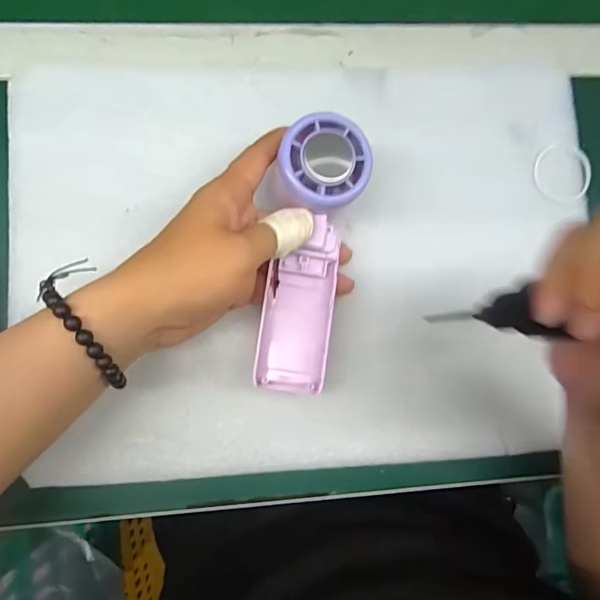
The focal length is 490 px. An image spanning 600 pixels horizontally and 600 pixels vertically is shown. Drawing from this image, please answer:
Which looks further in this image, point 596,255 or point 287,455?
point 287,455

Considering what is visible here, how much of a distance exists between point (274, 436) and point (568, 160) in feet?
0.952

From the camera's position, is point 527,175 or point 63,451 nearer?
point 63,451

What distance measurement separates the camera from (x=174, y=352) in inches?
12.48

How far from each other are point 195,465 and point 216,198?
16.9 cm

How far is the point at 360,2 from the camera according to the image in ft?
3.784

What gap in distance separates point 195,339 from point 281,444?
0.089 metres

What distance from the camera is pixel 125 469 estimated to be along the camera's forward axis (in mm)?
311

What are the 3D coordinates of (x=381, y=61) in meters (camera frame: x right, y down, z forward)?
(0.060, -0.176, 0.376)

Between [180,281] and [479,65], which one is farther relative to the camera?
[479,65]

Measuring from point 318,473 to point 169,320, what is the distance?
0.556ft

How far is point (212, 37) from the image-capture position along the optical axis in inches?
14.35

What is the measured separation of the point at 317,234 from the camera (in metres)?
0.308

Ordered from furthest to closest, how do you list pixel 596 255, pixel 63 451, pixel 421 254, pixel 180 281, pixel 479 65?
pixel 479 65
pixel 421 254
pixel 63 451
pixel 180 281
pixel 596 255

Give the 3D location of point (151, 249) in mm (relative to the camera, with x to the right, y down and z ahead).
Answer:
(-79, -26, 260)

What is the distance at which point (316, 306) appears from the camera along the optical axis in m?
0.314

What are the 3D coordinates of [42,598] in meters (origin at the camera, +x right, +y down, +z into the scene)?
(-0.206, 0.239, 0.376)

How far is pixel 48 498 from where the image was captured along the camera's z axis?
0.305m

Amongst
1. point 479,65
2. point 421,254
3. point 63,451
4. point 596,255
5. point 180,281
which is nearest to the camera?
point 596,255

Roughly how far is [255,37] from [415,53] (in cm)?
12.0

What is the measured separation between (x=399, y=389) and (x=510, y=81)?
9.62 inches

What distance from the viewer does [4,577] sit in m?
0.324

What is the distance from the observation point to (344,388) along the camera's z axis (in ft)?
1.083
